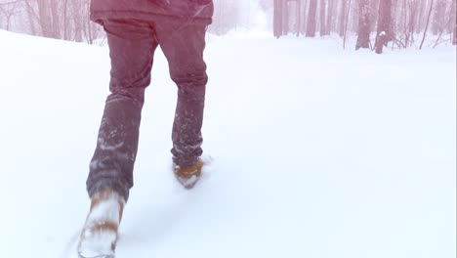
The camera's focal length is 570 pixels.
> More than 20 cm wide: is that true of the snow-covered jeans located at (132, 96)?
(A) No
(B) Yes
(B) Yes
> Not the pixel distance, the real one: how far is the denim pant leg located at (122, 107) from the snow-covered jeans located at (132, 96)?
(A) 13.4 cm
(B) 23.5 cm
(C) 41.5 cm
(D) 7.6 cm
(D) 7.6 cm
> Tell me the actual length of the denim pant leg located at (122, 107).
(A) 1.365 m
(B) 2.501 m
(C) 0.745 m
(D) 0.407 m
(C) 0.745 m
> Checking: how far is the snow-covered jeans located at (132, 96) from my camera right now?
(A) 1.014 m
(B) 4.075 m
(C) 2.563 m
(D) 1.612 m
(C) 2.563 m
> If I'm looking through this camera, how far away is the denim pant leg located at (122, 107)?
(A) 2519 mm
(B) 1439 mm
(A) 2519 mm
